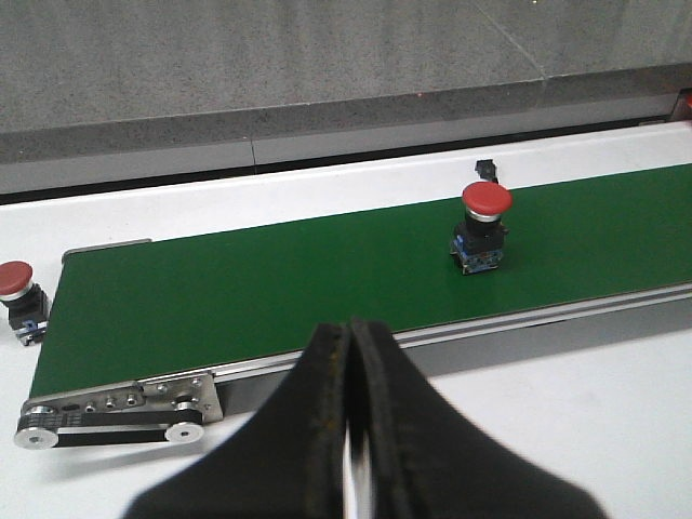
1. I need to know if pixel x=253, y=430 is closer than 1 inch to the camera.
no
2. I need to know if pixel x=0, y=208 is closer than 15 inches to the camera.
no
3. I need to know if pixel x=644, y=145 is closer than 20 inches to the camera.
no
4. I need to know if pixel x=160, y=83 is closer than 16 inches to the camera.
no
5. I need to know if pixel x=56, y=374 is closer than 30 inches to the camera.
yes
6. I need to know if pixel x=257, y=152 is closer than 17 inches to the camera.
no
